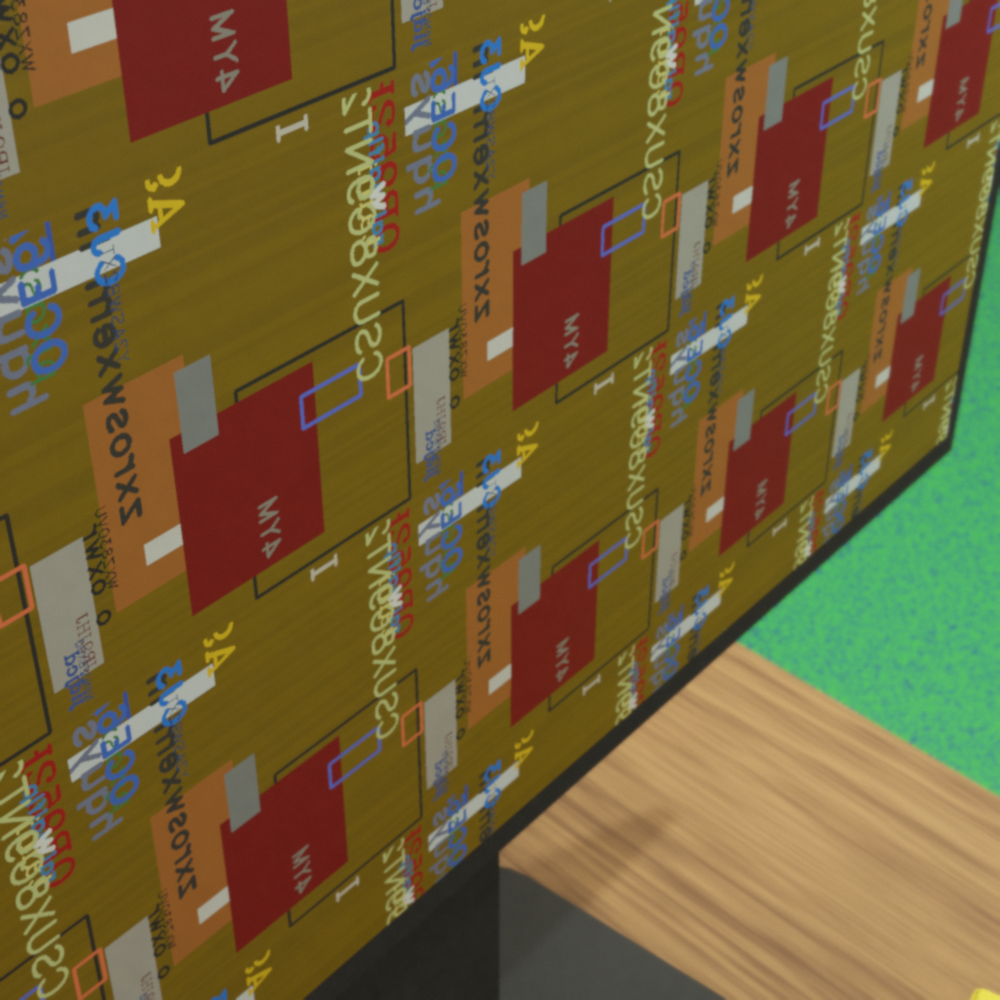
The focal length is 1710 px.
Input: Going by depth from the camera, is the spot at (474, 836) the nearer one relative to the spot at (156, 30)?
Output: no
Input: Going by depth from the camera, is the spot at (547, 918) the nearer one relative to the spot at (496, 942)?
Output: no
Input: Going by depth from the camera, is the spot at (790, 338) the nearer one relative to the spot at (492, 90)?
Output: no
